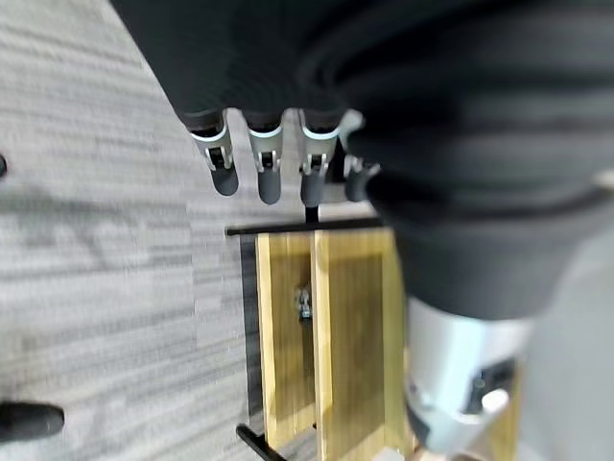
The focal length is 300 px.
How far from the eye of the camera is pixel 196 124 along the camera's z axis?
0.336 feet

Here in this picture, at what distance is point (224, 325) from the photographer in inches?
28.17

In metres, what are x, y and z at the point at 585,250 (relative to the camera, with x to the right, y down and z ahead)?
(0.382, 0.002, 0.418)

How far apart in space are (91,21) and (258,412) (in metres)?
0.911

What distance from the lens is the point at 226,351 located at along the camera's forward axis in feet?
2.364

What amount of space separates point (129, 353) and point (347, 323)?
0.431 meters

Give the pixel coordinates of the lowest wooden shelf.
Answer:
(303, 302)

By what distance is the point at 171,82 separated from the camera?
76 millimetres

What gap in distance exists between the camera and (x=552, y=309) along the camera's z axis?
0.451 meters

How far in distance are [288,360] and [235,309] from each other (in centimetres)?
17.7

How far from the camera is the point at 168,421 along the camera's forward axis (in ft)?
2.072

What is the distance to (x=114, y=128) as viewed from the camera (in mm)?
557

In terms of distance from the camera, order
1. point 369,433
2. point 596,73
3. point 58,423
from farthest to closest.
point 369,433 > point 58,423 > point 596,73

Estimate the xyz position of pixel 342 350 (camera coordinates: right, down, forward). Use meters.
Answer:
(0.054, 0.194, 0.573)

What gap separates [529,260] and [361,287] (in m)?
0.552

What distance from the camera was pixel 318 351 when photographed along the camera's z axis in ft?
1.771

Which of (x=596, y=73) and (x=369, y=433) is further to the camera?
(x=369, y=433)

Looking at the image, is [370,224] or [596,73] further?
[370,224]
